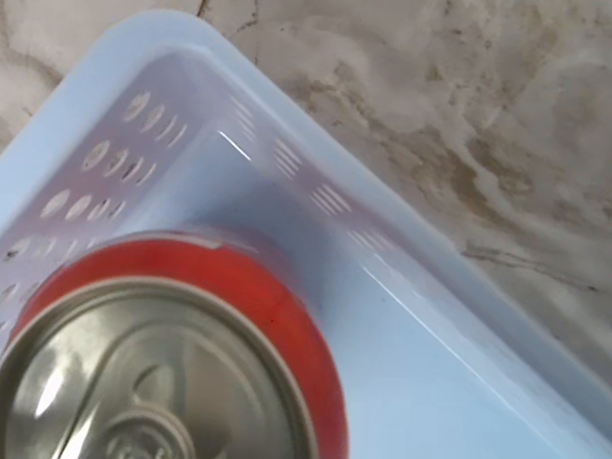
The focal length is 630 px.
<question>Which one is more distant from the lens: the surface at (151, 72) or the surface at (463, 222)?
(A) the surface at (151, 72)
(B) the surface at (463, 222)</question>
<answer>(B)</answer>
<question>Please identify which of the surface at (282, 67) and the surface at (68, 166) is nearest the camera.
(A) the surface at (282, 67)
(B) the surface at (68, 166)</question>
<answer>(B)</answer>
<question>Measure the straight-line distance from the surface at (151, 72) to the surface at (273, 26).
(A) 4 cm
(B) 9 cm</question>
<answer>(B)</answer>
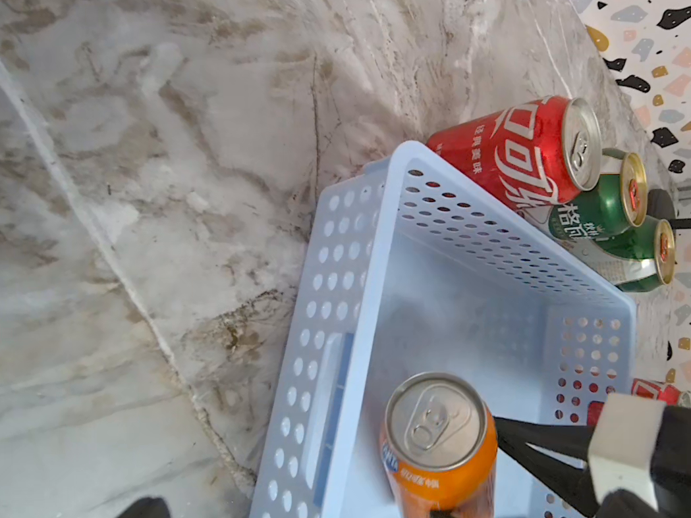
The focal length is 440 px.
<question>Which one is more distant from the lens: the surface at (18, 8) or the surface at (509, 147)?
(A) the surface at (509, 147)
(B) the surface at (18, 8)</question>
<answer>(A)</answer>
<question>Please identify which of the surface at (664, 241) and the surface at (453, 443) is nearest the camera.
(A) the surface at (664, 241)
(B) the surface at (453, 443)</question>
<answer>(B)</answer>
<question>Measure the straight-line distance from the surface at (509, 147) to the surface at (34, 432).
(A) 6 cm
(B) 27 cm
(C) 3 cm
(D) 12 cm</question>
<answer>(B)</answer>
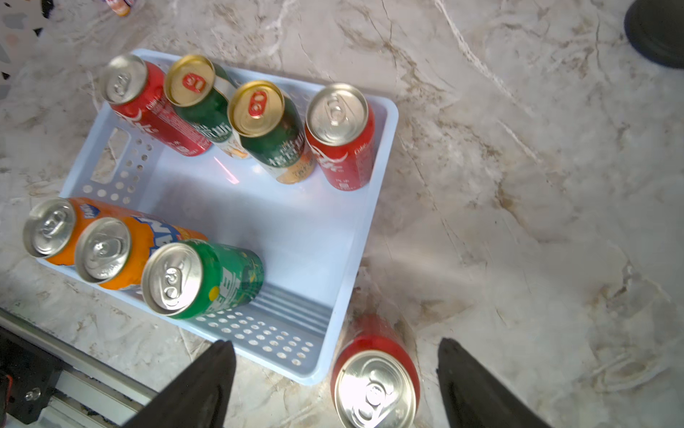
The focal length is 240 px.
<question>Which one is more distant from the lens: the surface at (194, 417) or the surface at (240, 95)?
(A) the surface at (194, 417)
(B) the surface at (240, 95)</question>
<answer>(B)</answer>
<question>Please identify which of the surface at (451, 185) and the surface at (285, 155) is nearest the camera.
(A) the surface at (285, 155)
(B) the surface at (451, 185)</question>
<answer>(A)</answer>
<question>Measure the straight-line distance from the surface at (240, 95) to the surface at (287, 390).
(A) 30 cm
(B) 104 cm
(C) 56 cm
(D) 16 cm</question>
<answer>(A)</answer>
